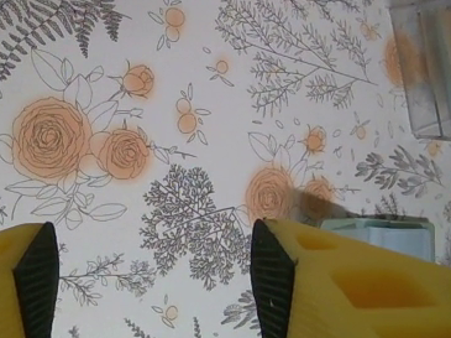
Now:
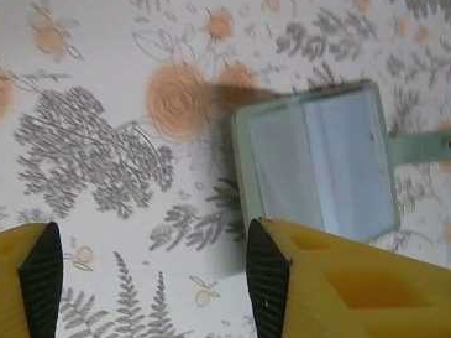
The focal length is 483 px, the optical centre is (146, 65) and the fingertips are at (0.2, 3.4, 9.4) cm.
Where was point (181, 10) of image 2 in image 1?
[288, 121]
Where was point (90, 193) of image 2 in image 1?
[188, 260]
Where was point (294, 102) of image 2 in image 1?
[362, 223]
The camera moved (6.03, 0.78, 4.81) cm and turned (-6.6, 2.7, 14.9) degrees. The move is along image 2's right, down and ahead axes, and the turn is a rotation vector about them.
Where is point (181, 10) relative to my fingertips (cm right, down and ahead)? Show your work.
In image 1: (288, 121)
Lens distortion: small
Without the rotation = (288, 121) rotated by (6.6, -2.7, -14.9) degrees = (266, 31)
Disparity in x = 266 - 181 = 85 px
Pixels from centre = 266 - 146 = 120 px
Depth = (focal length · move right - pixels from centre · move ahead) / disparity = (483 · 6.03 - 120 · 4.81) / 85 = (2912.49 - 577.2) / 85 = 2335.29 / 85 = 27.5 cm
Right of the camera = (x - centre x) · depth / focal length = (181 - 146) · 27.5 / 483 = 2.0 cm
Down from the camera = (y - centre y) · depth / focal length = (10 - 65) · 27.5 / 483 = -3.1 cm
From the fingertips = (right, down, depth) - fingertips = (2.0, -3.1, 27.5) - (0.2, 3.4, 9.4) = (1.8, -6.5, 18.1) cm
Between the fingers? no
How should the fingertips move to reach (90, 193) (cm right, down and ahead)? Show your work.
In image 1: (188, 260)
Lens distortion: small
Without the rotation = (188, 260) rotated by (6.6, -2.7, -14.9) degrees = (204, 184)
Disparity in x = 204 - 90 = 114 px
Pixels from centre = 204 - 146 = 58 px
Depth = (focal length · move right - pixels from centre · move ahead) / disparity = (483 · 6.03 - 58 · 4.81) / 114 = (2912.49 - 278.98) / 114 = 2633.51 / 114 = 23.1 cm
Right of the camera = (x - centre x) · depth / focal length = (90 - 146) · 23.1 / 483 = -2.7 cm
Down from the camera = (y - centre y) · depth / focal length = (193 - 65) · 23.1 / 483 = 6.1 cm
From the fingertips = (right, down, depth) - fingertips = (-2.7, 6.1, 23.1) - (0.2, 3.4, 9.4) = (-2.9, 2.7, 13.7) cm
Between the fingers? no
